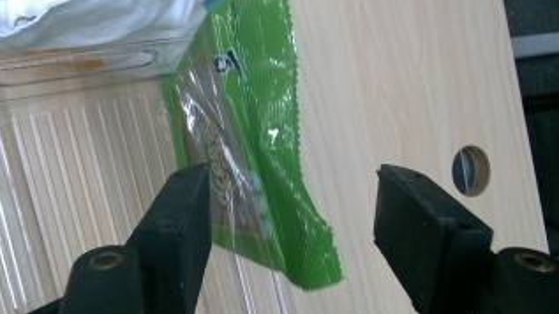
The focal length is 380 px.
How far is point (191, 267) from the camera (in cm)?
7.8
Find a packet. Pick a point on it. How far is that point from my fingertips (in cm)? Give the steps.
Where the fingertips would meet: pixel (290, 191), depth ≈ 11.2 cm
Packet: pixel (249, 150), depth ≈ 14.7 cm
Ahead = object depth - fingertip depth = 14.7 - 11.2 = 3.5 cm
Right of the fingertips ≈ -1.3 cm
Down from the fingertips ≈ -1.3 cm
Distance = √(ahead² + right² + down²) = √(3.5² + (-1.3)² + (-1.3)²) = 4.0 cm
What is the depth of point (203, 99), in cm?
17.0
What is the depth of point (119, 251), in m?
0.068
